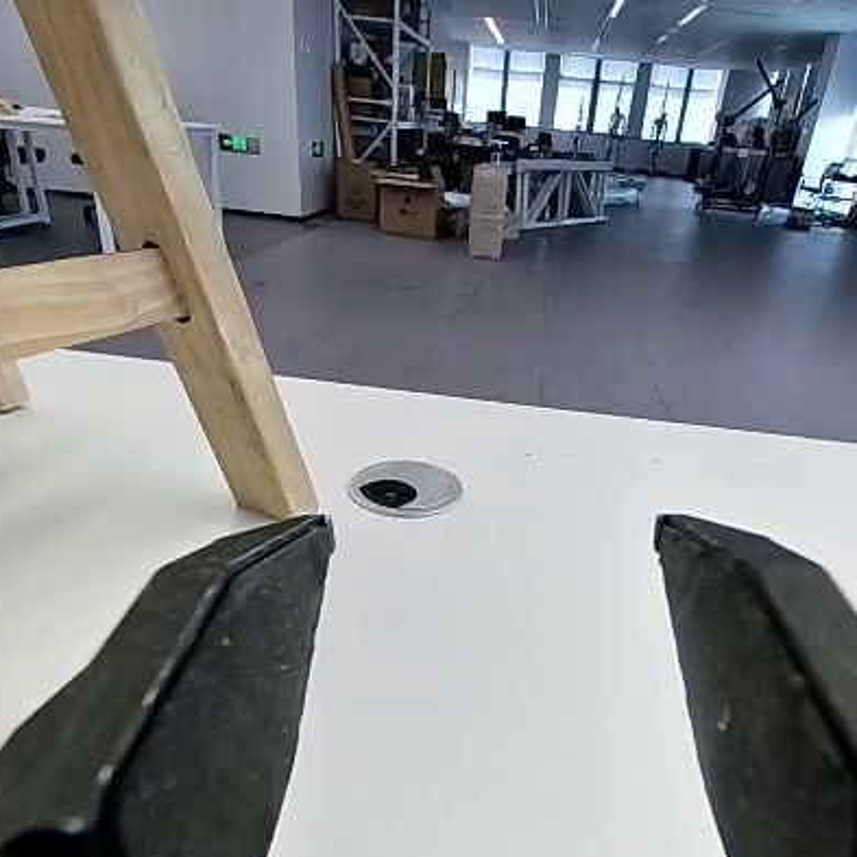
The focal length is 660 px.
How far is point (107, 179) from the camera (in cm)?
23.4
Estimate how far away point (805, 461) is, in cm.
41.0
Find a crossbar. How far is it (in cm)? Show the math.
Position in the image: (9, 312)
Endpoints: (10, 268), (29, 356)
Size in pixels = √((29 − 10)² + (356 − 268)²) = 90 px
Actual size ≈ 2.5 cm
Distance = focal length × actual size ÷ size in pixels = 660 × 2.5 ÷ 90 = 18.3 cm
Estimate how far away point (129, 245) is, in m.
0.25
